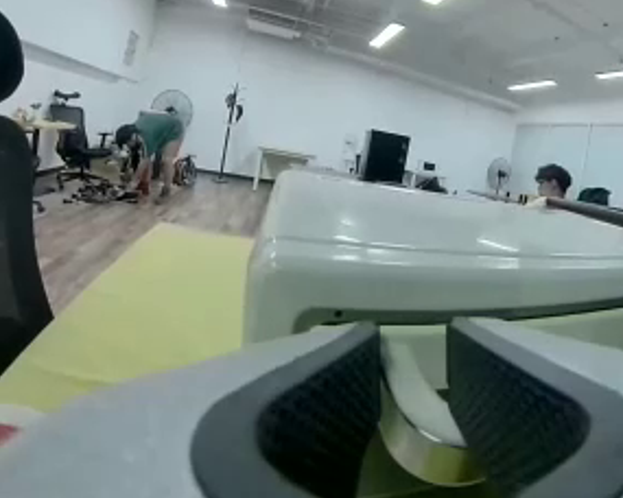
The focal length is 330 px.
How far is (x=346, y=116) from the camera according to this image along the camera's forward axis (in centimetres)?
554.9

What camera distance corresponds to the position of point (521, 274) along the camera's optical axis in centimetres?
13.6

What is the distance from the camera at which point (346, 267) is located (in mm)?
127

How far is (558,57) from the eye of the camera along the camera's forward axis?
11.807 feet

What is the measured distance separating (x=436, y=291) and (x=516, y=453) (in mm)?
72

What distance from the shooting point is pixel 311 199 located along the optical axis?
204 millimetres

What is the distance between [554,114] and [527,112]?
472mm

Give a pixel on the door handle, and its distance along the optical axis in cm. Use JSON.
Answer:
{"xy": [420, 420], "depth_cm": 10.4}

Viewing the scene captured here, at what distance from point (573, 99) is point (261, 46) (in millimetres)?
5594

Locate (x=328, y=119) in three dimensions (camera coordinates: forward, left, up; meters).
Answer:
(5.582, -0.237, 2.280)

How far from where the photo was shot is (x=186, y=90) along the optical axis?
5.140 m

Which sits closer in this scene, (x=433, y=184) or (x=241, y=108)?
(x=433, y=184)

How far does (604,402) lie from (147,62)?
6.328 m

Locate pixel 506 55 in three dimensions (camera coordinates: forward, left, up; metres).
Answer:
(4.164, -3.146, 3.181)

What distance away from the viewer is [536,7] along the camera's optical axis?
2701mm

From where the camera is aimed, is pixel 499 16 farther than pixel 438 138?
No

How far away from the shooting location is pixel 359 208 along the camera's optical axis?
199 millimetres

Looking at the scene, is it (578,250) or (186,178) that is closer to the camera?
(578,250)
